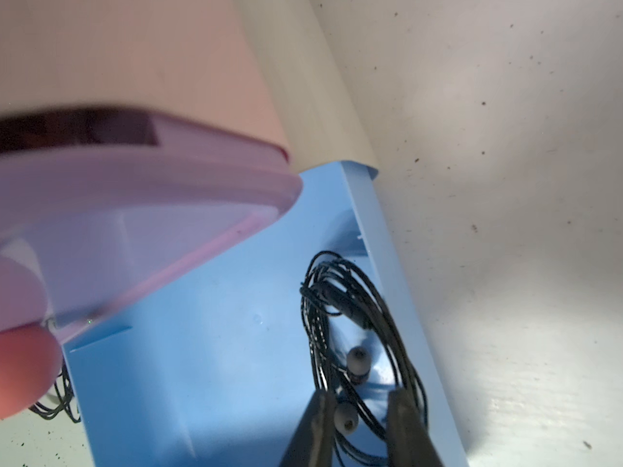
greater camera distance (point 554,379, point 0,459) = Point 0,459
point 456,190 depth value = 14.3 cm
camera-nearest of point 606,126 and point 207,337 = Point 606,126
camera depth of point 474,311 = 14.3 cm
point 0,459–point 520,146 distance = 52.4 cm
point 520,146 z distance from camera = 12.9 cm
